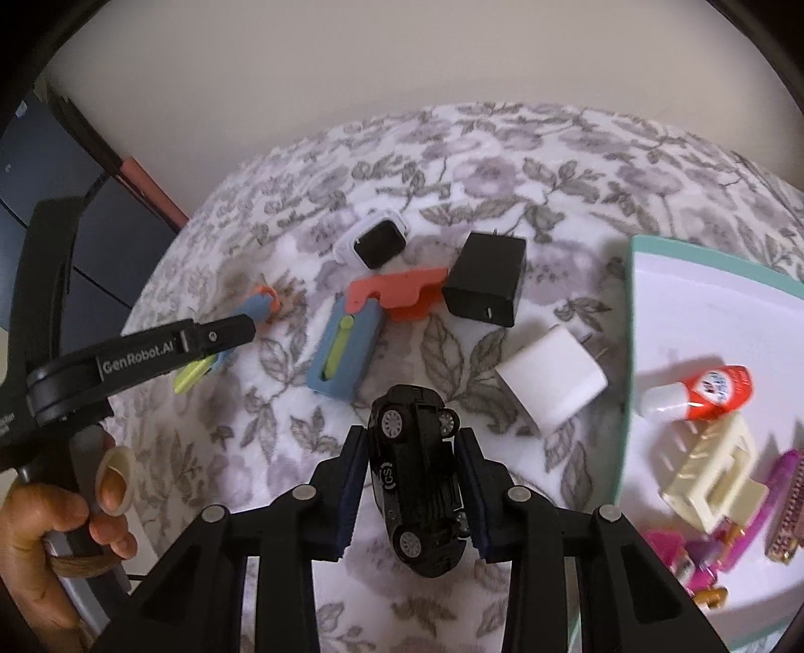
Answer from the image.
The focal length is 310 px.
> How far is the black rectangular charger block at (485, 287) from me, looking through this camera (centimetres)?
16.1 cm
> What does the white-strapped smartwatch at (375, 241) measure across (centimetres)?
5.6 cm
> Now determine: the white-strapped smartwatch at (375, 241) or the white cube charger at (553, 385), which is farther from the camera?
the white-strapped smartwatch
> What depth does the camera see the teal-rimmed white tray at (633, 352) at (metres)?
0.115 m
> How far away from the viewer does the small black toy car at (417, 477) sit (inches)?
3.8 in
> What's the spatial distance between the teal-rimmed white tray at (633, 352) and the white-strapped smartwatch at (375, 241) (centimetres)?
18.5 cm
